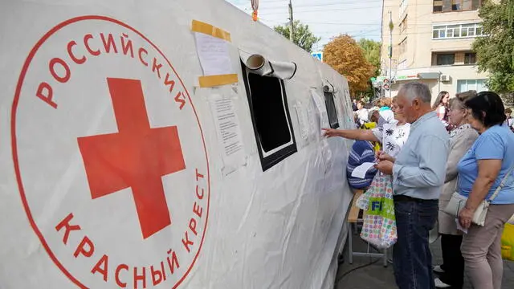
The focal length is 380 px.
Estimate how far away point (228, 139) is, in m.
1.70
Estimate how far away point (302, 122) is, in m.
3.06
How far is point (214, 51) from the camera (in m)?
1.67
